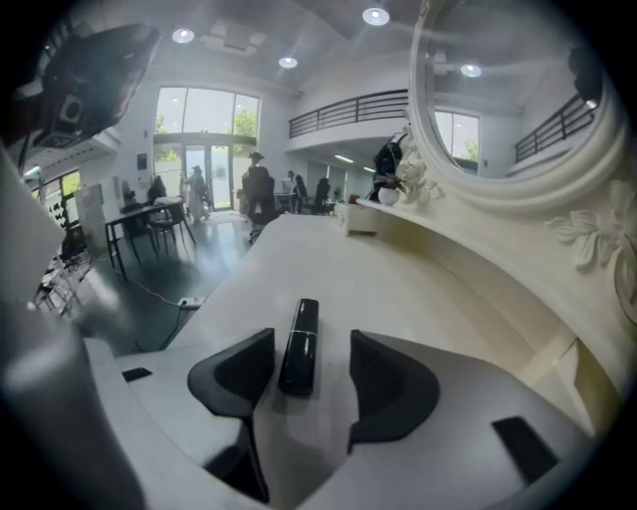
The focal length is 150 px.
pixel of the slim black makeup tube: (299, 346)
